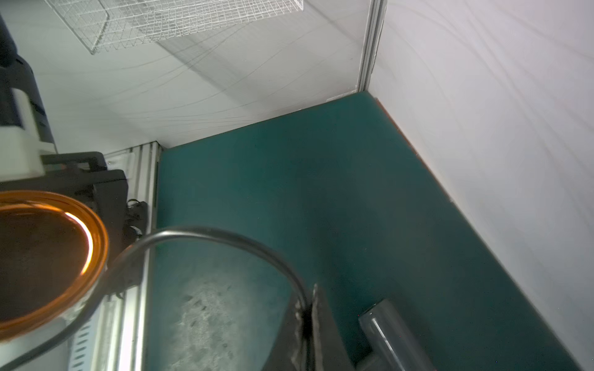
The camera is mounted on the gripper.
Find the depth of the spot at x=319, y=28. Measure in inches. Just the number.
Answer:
22.5
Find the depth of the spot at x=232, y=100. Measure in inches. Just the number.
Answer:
25.4
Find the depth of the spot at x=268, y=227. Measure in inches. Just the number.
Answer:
20.5
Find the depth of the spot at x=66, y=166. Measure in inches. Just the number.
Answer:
5.7
